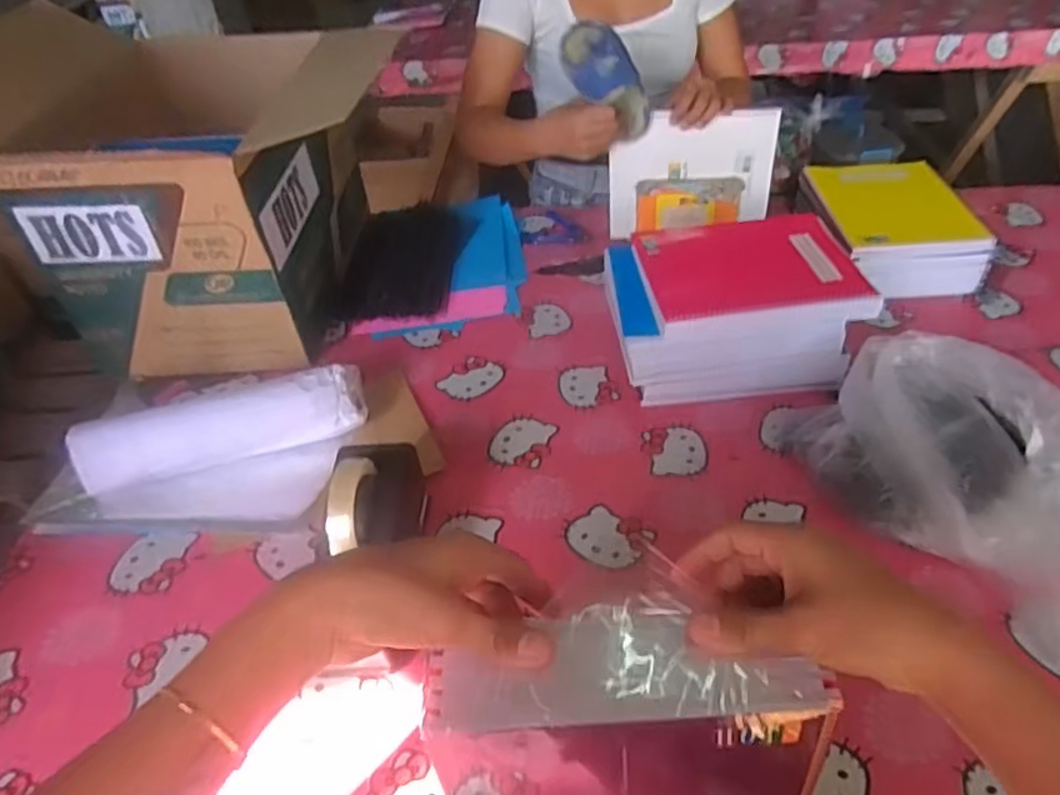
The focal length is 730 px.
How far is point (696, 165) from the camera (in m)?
1.123
